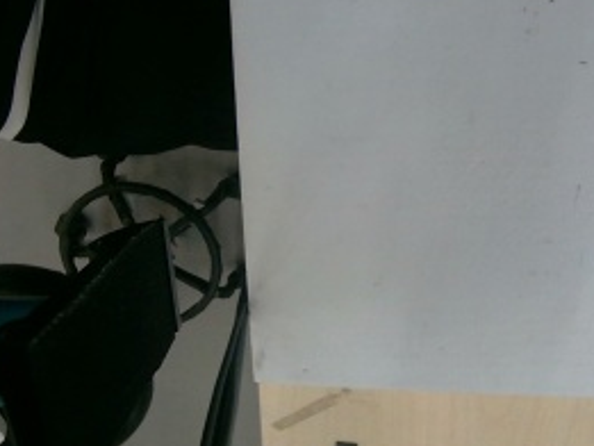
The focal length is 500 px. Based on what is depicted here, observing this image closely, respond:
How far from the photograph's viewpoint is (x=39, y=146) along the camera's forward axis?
1.15 meters

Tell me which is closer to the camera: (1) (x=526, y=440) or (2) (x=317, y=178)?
(2) (x=317, y=178)

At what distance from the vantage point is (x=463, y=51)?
0.992ft

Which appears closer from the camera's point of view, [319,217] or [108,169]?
[319,217]

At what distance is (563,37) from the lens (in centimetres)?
29.0

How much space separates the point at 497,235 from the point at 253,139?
0.19 meters

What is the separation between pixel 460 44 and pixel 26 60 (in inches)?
13.76

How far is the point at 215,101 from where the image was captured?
509 mm

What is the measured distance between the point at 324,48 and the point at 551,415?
380 millimetres

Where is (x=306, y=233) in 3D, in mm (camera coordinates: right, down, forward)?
(8, 7, 369)

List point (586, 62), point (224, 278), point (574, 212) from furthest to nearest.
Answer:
1. point (224, 278)
2. point (574, 212)
3. point (586, 62)

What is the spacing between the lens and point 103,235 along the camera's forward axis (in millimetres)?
1206

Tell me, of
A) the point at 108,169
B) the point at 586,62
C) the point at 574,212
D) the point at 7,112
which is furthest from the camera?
the point at 108,169

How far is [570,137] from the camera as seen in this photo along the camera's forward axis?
0.31 m

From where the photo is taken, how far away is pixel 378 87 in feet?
1.05

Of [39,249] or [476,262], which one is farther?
[39,249]

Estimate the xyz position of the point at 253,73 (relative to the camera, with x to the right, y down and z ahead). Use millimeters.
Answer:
(-28, -98, 327)

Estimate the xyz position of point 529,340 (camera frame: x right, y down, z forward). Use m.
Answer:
(0.185, 0.094, 0.381)

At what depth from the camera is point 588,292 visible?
357 mm

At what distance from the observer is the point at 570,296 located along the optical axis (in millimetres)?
361

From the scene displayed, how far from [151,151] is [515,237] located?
38.2 cm

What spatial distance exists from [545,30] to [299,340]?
0.951 ft

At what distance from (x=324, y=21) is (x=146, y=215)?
0.92 metres
